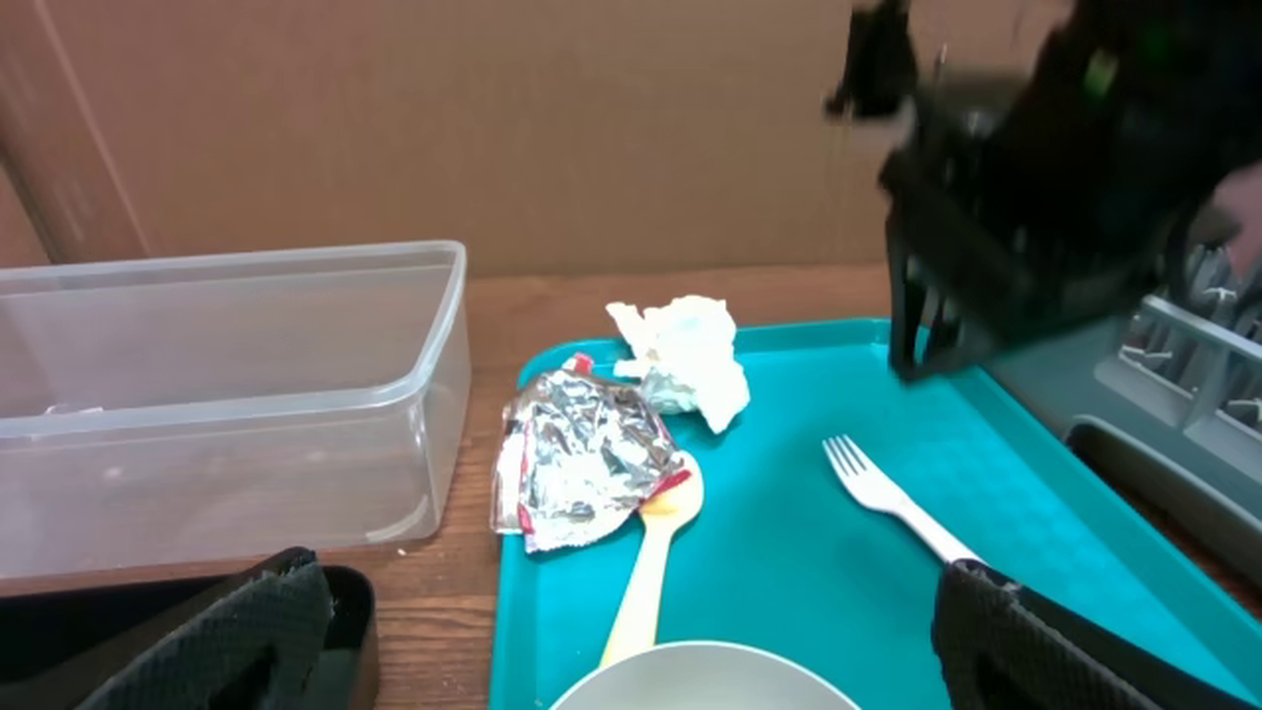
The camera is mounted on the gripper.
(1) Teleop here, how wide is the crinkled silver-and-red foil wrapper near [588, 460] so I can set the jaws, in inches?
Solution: Around 3.7 in, I'd say.
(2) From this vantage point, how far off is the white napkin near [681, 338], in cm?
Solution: Estimated at 38.5 cm.
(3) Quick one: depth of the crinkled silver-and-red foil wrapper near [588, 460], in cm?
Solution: Estimated at 31.5 cm.
